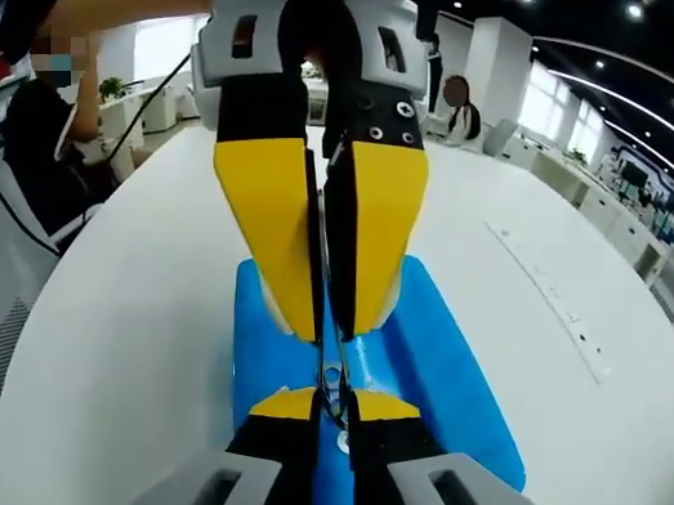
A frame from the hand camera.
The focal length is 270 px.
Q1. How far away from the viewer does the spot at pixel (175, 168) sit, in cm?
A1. approximately 39.2 cm

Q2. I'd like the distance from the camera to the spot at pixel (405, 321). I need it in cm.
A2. approximately 18.9 cm

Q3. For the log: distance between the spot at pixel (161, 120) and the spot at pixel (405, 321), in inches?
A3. approximately 167.3 in

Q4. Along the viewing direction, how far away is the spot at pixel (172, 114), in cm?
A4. approximately 317.6 cm

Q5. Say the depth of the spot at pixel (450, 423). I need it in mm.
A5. approximately 127 mm

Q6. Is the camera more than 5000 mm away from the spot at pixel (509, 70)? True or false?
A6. false

